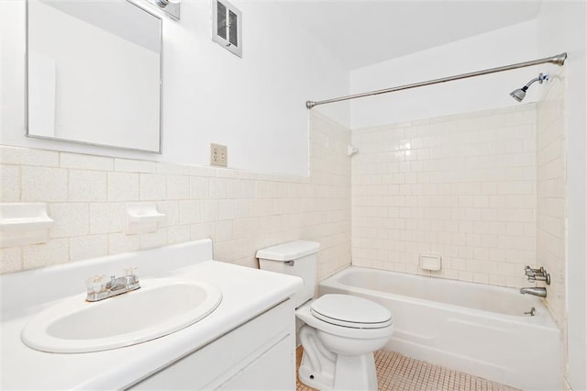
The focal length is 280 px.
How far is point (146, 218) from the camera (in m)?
1.039
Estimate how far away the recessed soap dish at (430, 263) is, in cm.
241.0
